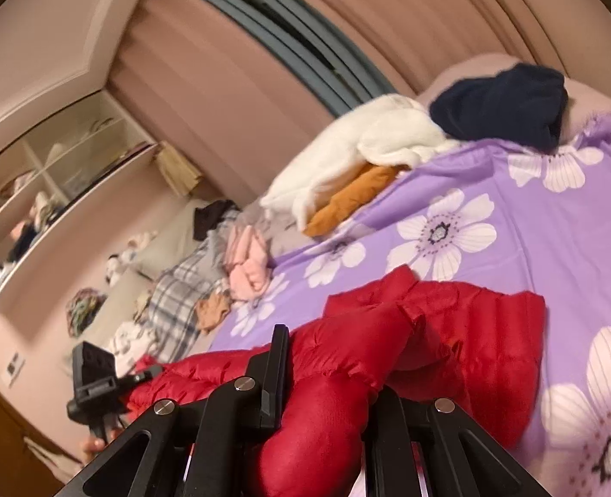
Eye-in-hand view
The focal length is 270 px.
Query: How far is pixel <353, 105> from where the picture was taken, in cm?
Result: about 120.0 cm
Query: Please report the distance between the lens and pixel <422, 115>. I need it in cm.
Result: about 56.2 cm
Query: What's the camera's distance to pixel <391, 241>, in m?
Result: about 0.558 m
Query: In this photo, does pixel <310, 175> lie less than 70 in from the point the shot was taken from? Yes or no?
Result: yes
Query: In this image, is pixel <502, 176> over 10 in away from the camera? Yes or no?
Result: yes
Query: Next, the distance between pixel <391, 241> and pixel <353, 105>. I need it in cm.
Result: about 96.3 cm
